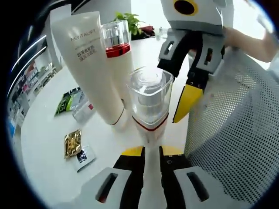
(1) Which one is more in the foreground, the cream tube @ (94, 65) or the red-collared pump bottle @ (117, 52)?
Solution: the cream tube
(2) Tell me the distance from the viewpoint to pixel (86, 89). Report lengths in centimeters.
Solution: 7.8 cm
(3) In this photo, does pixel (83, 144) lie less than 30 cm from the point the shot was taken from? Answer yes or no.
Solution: yes
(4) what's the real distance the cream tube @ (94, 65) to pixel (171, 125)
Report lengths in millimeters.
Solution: 154 mm
